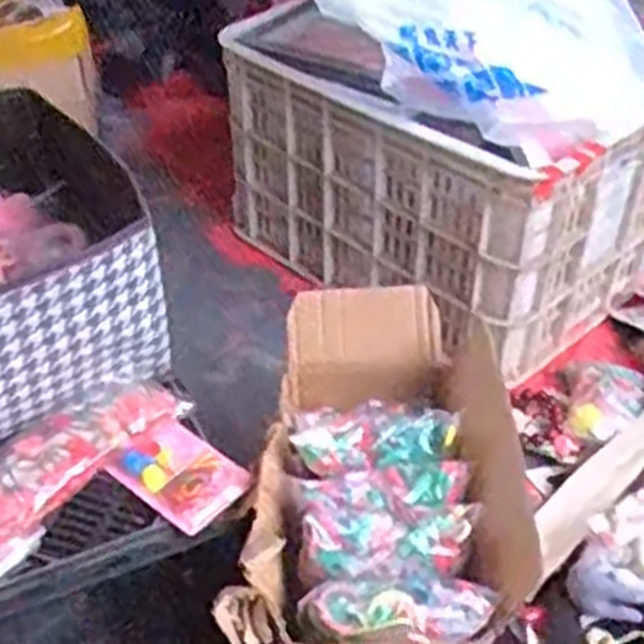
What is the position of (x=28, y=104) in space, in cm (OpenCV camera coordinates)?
(-28.9, -21.5, 93.9)

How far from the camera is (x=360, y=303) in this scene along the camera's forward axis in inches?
36.19

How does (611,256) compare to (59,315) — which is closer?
(59,315)

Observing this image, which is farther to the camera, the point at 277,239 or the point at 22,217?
the point at 277,239

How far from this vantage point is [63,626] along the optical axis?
2.588ft

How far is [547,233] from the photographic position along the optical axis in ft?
3.478

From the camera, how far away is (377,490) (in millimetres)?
797

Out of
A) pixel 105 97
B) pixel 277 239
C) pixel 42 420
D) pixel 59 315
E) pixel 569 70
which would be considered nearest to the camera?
pixel 59 315

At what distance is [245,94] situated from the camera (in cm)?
124.6

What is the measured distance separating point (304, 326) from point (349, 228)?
33.5 centimetres

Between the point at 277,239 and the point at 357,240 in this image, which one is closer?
the point at 357,240

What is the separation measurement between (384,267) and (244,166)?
0.868ft

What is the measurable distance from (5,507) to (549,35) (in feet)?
2.464

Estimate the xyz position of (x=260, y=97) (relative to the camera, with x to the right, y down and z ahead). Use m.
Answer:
(-0.080, -0.288, 1.250)

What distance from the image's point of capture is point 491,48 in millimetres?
1053

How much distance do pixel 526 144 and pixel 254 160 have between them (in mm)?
413

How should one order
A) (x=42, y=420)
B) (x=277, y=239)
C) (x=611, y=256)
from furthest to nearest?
(x=277, y=239) → (x=611, y=256) → (x=42, y=420)

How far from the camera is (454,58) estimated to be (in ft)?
3.264

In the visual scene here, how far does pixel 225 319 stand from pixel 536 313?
0.384 metres

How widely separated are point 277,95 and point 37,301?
1.951 ft

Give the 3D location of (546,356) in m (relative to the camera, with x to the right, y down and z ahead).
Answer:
(0.267, 0.041, 1.204)

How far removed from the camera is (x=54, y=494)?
772mm

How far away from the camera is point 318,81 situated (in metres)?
1.121
